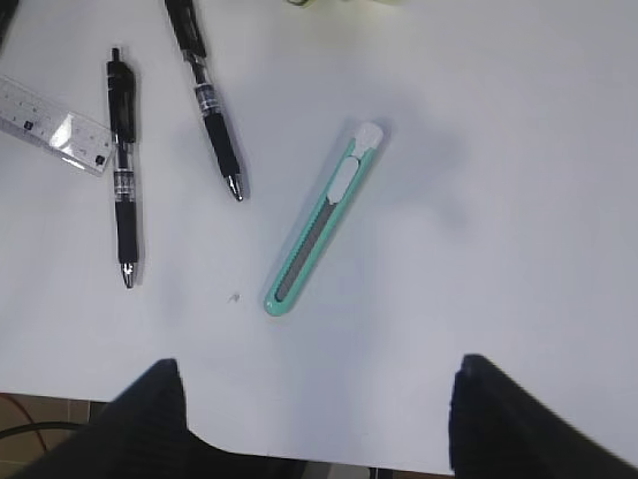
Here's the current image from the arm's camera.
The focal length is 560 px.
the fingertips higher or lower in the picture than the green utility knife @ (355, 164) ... lower
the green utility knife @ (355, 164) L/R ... right
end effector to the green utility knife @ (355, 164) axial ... 21.8 centimetres
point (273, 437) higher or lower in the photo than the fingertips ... lower
